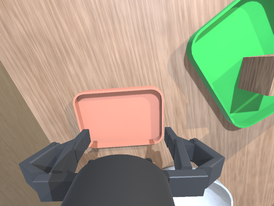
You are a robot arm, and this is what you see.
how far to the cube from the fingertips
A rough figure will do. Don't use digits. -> Eighteen centimetres
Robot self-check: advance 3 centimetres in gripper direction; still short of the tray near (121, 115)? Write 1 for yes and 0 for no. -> 1
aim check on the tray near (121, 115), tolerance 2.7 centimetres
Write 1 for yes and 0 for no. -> 1
